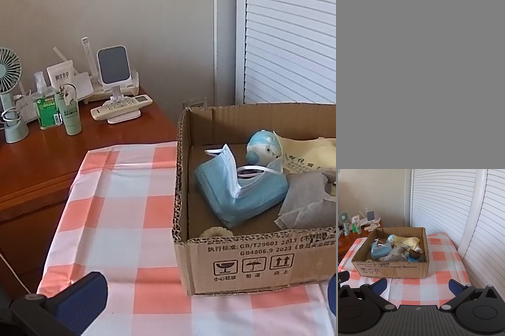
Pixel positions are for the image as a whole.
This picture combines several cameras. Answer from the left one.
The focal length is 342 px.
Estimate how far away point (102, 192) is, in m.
0.423
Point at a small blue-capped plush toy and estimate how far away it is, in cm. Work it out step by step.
Pixel: (265, 148)
Endpoints: (246, 146), (281, 150)
Size in the image = sqrt((281 - 246)**2 + (150 - 146)**2) = 35 px
Real size ~ 4.2 cm
Distance = focal length * real size / size in the image = 342 * 4.2 / 35 = 41.0 cm
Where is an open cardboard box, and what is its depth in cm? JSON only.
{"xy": [309, 258], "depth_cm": 28.1}
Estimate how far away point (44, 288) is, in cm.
31.1
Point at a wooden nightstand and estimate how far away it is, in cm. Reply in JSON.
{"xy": [39, 171], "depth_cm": 56.4}
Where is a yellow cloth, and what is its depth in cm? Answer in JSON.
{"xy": [318, 157], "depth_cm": 42.5}
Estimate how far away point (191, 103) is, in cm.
107.8
